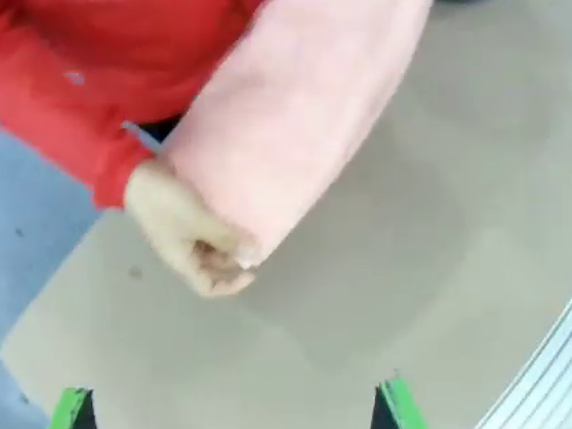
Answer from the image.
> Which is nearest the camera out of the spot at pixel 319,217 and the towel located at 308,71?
The towel located at 308,71.
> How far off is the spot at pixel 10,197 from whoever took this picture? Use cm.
About 170.7 centimetres.
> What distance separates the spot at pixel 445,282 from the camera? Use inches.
About 25.5 inches.
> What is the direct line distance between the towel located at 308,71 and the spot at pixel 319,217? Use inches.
About 9.6 inches.
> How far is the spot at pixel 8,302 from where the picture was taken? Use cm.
About 161.3 centimetres.
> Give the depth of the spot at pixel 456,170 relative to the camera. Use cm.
About 67.9 centimetres.
